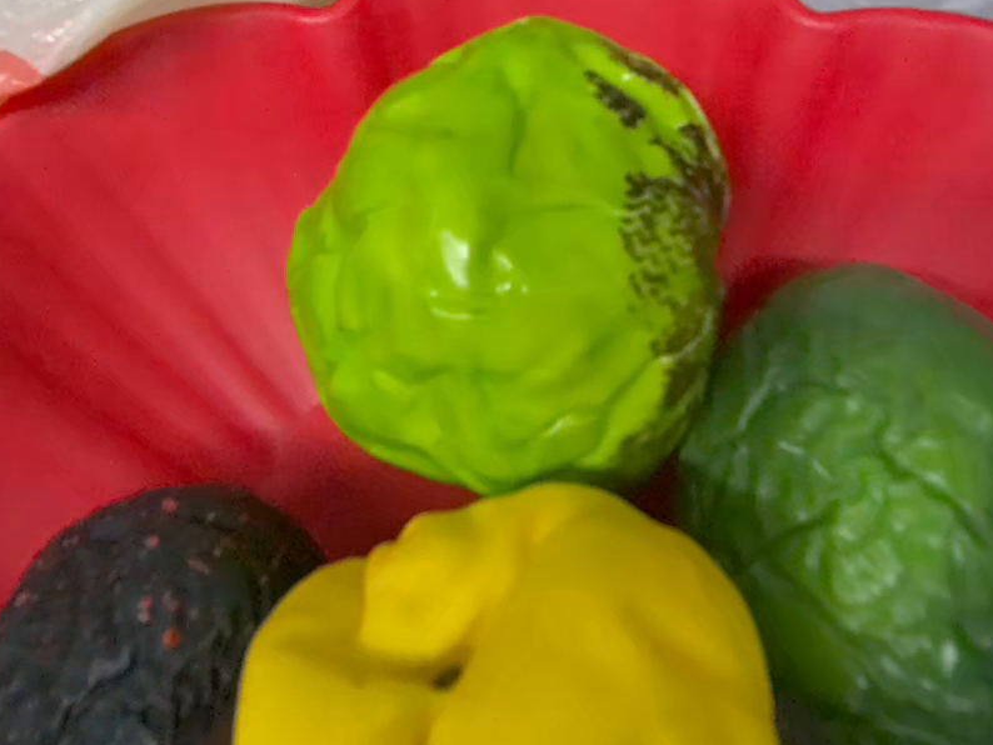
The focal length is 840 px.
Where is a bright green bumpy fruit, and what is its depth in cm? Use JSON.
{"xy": [495, 253], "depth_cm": 10.1}
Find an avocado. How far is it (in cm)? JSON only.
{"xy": [96, 699], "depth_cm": 10.0}
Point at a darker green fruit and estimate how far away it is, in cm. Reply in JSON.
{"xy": [887, 543], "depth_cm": 10.1}
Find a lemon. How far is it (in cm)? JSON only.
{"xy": [483, 633], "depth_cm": 8.2}
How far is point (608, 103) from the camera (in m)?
0.110
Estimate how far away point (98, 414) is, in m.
0.155
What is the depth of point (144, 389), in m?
0.161
